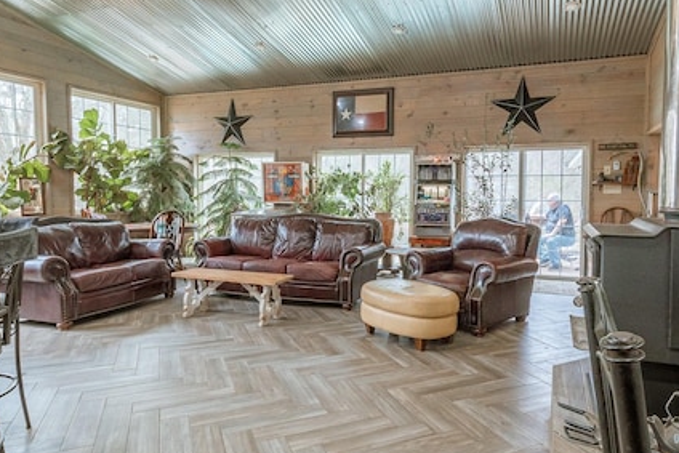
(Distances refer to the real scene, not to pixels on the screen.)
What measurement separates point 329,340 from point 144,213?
207 inches

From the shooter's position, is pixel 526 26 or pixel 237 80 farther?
pixel 237 80

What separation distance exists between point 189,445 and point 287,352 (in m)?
1.40

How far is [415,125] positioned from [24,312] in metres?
5.44

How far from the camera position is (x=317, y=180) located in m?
7.99

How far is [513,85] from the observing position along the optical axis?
680 cm

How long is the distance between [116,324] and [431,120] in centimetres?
504

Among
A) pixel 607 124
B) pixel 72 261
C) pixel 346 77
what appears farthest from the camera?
pixel 346 77

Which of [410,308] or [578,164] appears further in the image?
[578,164]

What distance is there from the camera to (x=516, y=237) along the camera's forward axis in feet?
15.6

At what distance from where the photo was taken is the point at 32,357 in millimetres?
3646

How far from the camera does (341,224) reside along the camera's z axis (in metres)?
5.78

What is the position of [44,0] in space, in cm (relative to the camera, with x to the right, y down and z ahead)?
(-377, -289, 652)

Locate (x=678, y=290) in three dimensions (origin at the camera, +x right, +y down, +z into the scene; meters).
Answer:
(1.61, 0.30, 2.25)

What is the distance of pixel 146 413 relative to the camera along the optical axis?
2.70m

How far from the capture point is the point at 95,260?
5.32 meters

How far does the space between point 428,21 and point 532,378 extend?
14.6ft

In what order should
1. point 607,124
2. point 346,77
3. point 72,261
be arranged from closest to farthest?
1. point 72,261
2. point 607,124
3. point 346,77

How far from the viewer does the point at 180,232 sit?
7.00 metres

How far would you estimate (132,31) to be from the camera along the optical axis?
7.11 m

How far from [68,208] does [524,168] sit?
6703mm

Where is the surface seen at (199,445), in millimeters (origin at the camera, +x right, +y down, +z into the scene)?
(-657, 1037, 2351)

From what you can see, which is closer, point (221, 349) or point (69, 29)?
point (221, 349)
